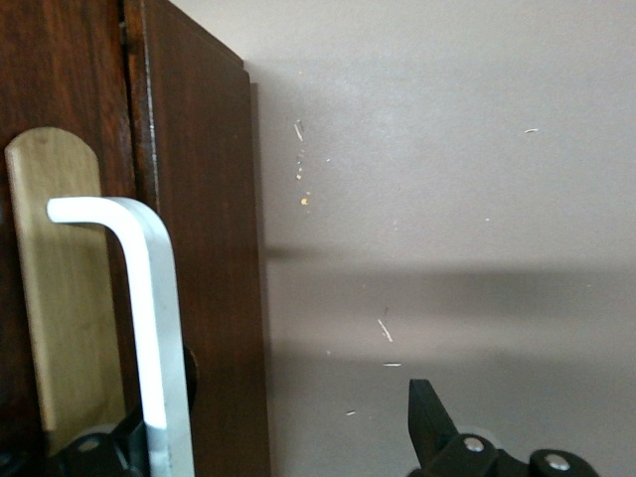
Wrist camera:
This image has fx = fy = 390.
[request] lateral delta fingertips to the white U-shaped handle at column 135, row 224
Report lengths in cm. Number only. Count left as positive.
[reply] +4.2
